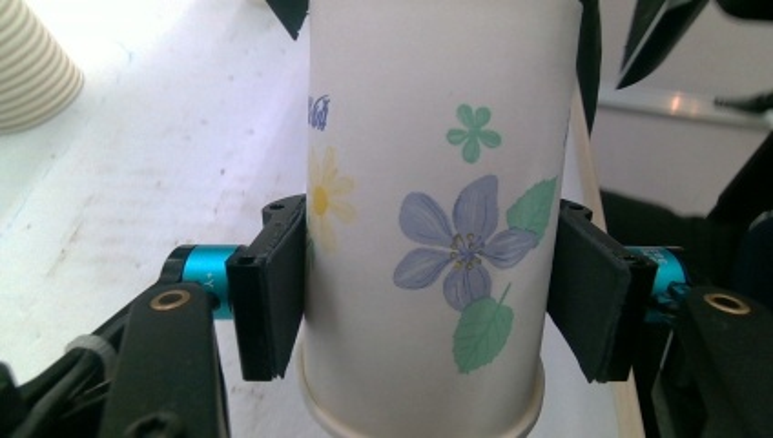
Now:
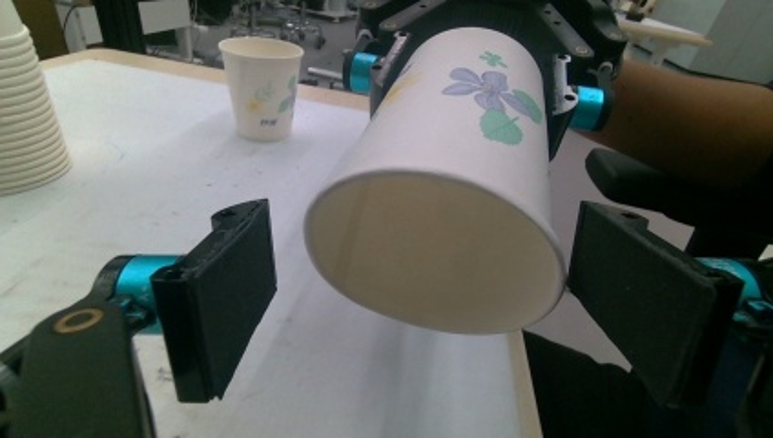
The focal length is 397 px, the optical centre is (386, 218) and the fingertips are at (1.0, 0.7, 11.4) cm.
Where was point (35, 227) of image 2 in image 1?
[74, 160]
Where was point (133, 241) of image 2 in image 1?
[171, 164]
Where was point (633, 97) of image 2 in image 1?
out of view
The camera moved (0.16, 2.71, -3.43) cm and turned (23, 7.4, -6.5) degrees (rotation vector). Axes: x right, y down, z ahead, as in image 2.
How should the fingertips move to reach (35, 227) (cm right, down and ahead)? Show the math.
Same point in image 1: (74, 160)
Lens distortion: small
Without the rotation = (74, 160) rotated by (-23, -7.4, 6.5) degrees = (-20, 281)
Shift in x = -20 − 35 = -55 px
Pixels from centre = -20 − 386 = -406 px
Depth = (focal length × move right − pixels from centre × move ahead) ÷ shift = (397 × 0.16 − (-406) × (-3.43)) ÷ (-55) = (63.52 − 1392.58) ÷ (-55) = -1329.06 ÷ (-55) = 24.2 cm
Right of the camera ≈ -21.7 cm
Down from the camera ≈ 0.5 cm
Offset = (right, down, depth) − fingertips = (-21.7, 0.5, 24.2) − (1.0, 0.7, 11.4) = (-22.7, -0.2, 12.8) cm
Would the fingertips close on that exact spot? no
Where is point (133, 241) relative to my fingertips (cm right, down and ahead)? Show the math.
Same point in image 1: (171, 164)
Lens distortion: small
Without the rotation = (171, 164) rotated by (-23, -7.4, 6.5) degrees = (94, 298)
Shift in y = 298 − 241 = 57 px
Pixels from centre = 298 − 218 = 80 px
Depth = (focal length × move down − pixels from centre × move ahead) ÷ shift = (397 × 2.71 − 80 × (-3.43)) ÷ 57 = (1075.87 − (-274.4)) ÷ 57 = 1350.27 ÷ 57 = 23.7 cm
Right of the camera ≈ -15.3 cm
Down from the camera ≈ 1.4 cm
Offset = (right, down, depth) − fingertips = (-15.3, 1.4, 23.7) − (1.0, 0.7, 11.4) = (-16.3, 0.7, 12.3) cm
Would the fingertips close on that exact spot? no
